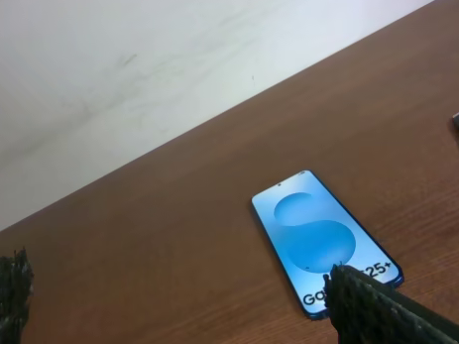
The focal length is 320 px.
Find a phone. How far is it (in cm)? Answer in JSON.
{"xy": [319, 239], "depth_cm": 28.0}
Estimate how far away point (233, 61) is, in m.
0.577
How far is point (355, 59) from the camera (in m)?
0.528
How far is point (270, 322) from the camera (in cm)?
25.0
